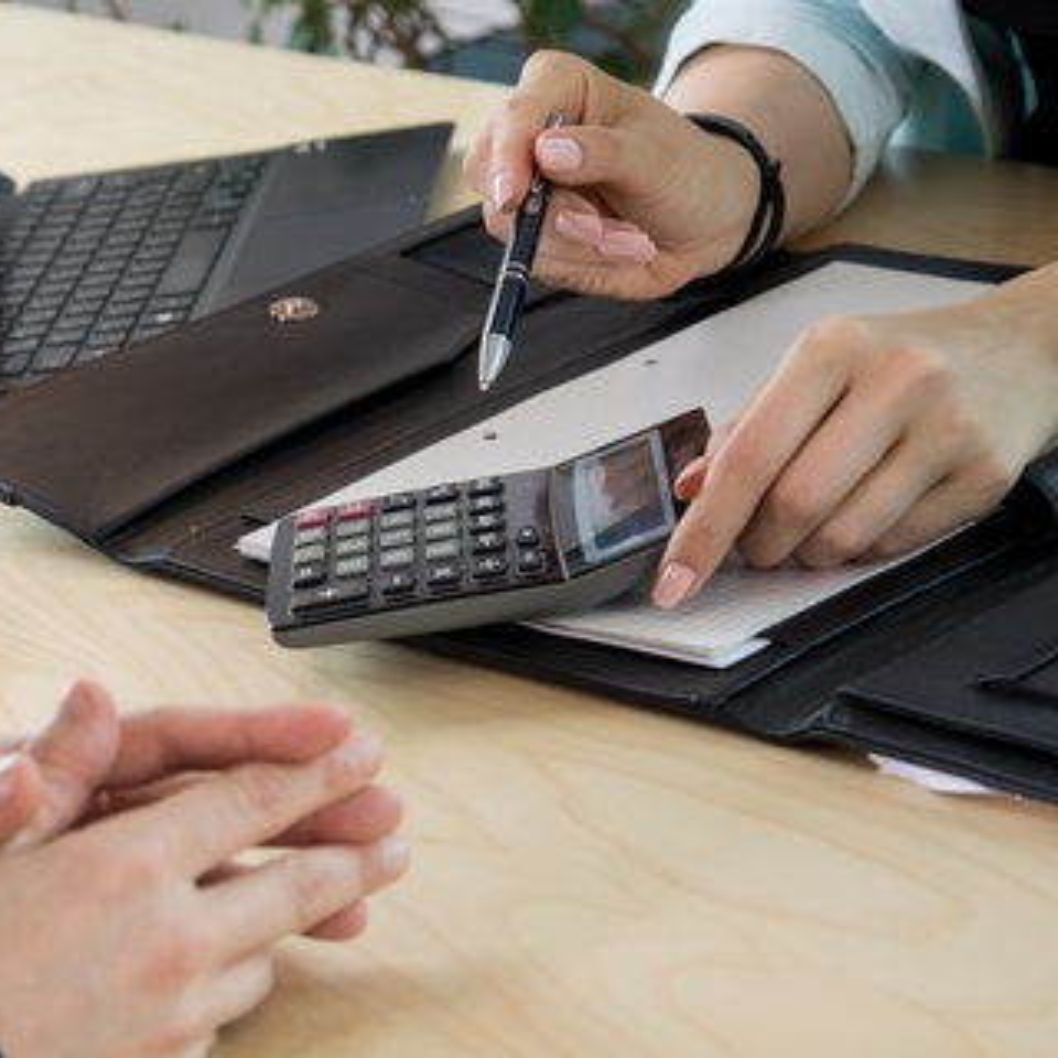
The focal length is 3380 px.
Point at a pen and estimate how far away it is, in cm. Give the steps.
Location: (510, 279)
Endpoints: (481, 391), (557, 114)
Apparent size = sqrt((557 - 481)**2 + (391 - 114)**2) = 287 px
Actual size ~ 10.0 cm
Distance from the camera = focal length * actual size / apparent size = 3380 * 10.0 / 287 = 117.8 cm
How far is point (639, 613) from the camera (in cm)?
103.2
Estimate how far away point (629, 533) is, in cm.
103.2
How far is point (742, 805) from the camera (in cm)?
97.1
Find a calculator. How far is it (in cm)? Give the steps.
Location: (481, 543)
Endpoints: (266, 603), (702, 451)
Apparent size = sqrt((702 - 266)**2 + (603 - 451)**2) = 462 px
Actual size ~ 14.3 cm
Distance from the camera = focal length * actual size / apparent size = 3380 * 14.3 / 462 = 104.6 cm
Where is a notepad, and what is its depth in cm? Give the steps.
Location: (662, 395)
Endpoints: (259, 560), (980, 282)
Apparent size = sqrt((980 - 259)**2 + (560 - 282)**2) = 773 px
Actual size ~ 26.6 cm
Distance from the camera = focal length * actual size / apparent size = 3380 * 26.6 / 773 = 116.3 cm
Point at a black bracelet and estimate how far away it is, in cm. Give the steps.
Location: (765, 190)
Endpoints: (732, 120), (768, 252)
Apparent size = sqrt((768 - 732)**2 + (252 - 120)**2) = 137 px
Actual size ~ 5.2 cm
Distance from the camera = focal length * actual size / apparent size = 3380 * 5.2 / 137 = 128.3 cm
